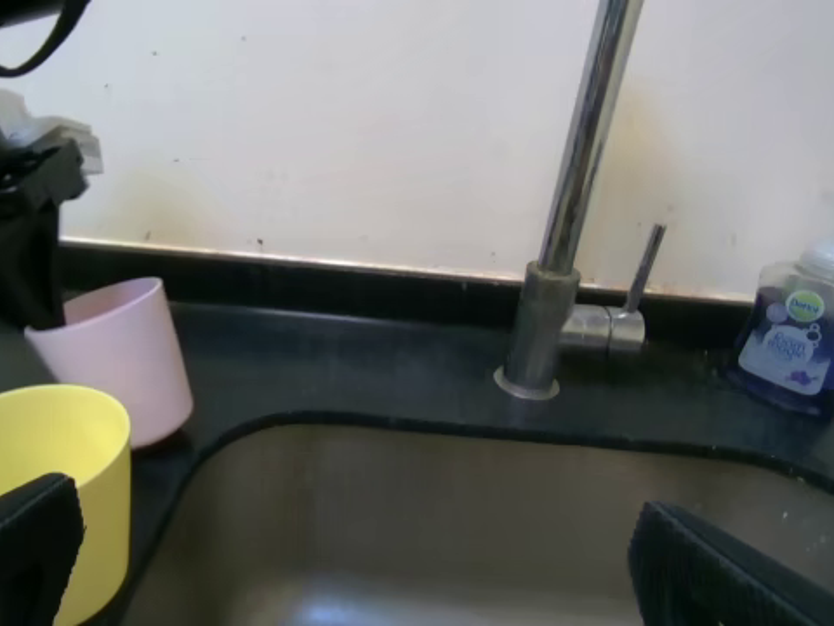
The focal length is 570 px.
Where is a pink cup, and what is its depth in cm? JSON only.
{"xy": [115, 355], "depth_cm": 28.4}
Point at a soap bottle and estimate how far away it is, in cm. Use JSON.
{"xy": [807, 331], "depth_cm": 38.2}
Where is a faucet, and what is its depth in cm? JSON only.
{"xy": [565, 207], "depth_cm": 34.7}
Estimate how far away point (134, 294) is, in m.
0.32
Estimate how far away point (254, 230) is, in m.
0.45
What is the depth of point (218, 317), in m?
0.45
